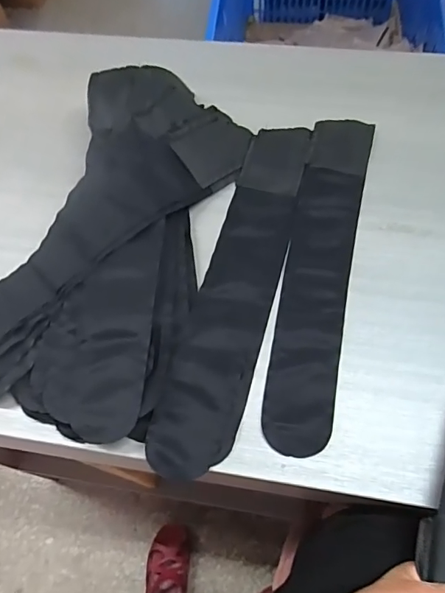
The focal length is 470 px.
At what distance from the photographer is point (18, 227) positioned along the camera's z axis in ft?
1.871

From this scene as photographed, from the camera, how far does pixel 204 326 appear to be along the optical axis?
0.478 meters

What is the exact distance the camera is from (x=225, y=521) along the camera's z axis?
1.047 m

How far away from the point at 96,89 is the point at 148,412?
38.3 centimetres

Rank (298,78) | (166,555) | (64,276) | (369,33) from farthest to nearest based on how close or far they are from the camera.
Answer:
1. (369,33)
2. (166,555)
3. (298,78)
4. (64,276)

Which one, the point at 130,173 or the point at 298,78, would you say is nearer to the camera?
the point at 130,173

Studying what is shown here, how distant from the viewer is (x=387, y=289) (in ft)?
1.614

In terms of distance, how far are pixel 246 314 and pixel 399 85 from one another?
1.475ft

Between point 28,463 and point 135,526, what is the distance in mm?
300

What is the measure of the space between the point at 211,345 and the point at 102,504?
0.813 metres

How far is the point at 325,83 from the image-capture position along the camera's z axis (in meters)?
0.674

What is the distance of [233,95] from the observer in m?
0.664

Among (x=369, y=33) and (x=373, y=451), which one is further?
(x=369, y=33)

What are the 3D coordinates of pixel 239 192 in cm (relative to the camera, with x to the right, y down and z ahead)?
(2.1, -12.5, 56.5)

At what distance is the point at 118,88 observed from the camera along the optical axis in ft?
1.842

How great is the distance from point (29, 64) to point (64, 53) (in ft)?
0.179

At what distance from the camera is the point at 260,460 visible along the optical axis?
42.3 centimetres

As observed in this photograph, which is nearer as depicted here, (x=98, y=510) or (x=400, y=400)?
(x=400, y=400)

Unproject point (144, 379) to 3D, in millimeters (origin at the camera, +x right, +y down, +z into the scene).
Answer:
(-73, 78, 436)

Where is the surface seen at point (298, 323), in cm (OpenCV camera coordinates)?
(7.9, 2.8, 48.1)

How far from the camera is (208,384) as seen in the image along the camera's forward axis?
1.477 ft

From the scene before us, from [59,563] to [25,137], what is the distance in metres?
0.909

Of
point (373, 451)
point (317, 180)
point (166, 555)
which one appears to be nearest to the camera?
point (373, 451)
